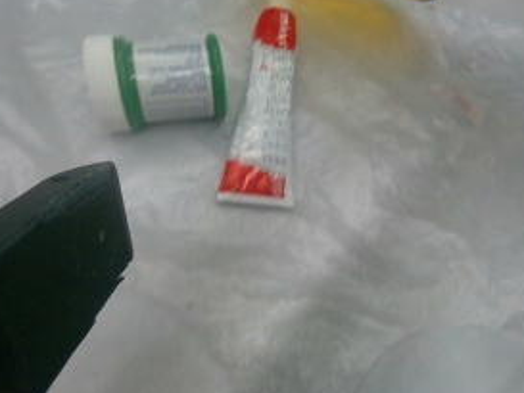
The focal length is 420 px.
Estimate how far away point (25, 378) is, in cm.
5.6
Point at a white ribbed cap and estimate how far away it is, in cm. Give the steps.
Position in the image: (98, 45)
Endpoints: (95, 37), (113, 130)
Apparent size = sqrt((113 - 95)^2 + (130 - 37)^2) = 95 px
Real size: about 3.9 cm
Distance = focal length * real size / apparent size = 420 * 3.9 / 95 = 17.2 cm
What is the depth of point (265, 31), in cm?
22.4
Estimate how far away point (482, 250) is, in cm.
19.4
